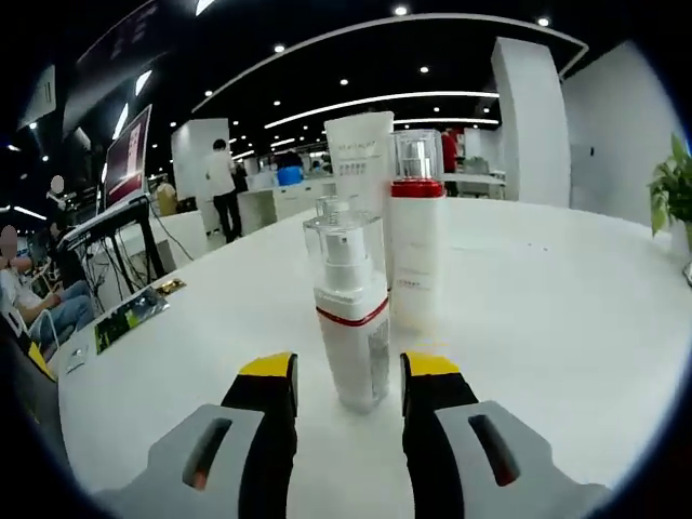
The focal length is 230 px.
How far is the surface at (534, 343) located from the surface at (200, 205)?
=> around 4957 millimeters
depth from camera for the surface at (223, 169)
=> around 2865 millimeters
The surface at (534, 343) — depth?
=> around 142 millimeters
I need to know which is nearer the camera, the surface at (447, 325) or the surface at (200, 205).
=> the surface at (447, 325)
